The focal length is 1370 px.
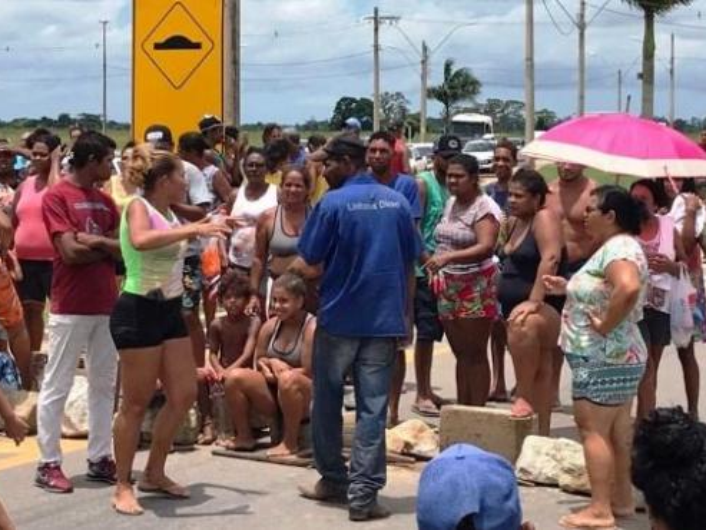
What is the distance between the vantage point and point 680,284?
26.6ft

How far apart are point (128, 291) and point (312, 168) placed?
3096 millimetres

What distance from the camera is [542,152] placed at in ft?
24.3

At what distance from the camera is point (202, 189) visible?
30.5 feet

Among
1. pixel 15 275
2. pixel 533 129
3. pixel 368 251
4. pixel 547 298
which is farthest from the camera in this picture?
pixel 533 129

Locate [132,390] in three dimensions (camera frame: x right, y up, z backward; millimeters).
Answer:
(-1086, -617, -6731)

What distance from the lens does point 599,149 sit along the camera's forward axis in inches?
288

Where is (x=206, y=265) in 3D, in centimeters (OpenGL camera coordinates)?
(-104, -1, -974)

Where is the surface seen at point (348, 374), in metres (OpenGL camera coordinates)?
(-0.02, -0.56, -6.96)

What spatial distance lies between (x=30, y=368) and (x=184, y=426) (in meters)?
1.71

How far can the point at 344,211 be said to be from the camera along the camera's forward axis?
6.64 m

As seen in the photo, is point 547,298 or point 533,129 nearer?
point 547,298

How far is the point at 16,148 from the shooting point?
1126 centimetres

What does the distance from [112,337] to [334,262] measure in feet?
3.83

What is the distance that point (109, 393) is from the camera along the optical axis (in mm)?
7388

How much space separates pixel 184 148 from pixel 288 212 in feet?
5.96

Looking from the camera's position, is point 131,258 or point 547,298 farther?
point 547,298

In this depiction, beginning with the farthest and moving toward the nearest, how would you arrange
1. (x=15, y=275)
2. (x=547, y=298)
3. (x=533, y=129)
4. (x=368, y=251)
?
(x=533, y=129) > (x=15, y=275) > (x=547, y=298) > (x=368, y=251)

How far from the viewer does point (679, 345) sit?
8430mm

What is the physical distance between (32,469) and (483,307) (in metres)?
2.90

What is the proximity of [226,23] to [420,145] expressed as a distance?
154ft

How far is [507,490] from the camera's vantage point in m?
3.17

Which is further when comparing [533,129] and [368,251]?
[533,129]
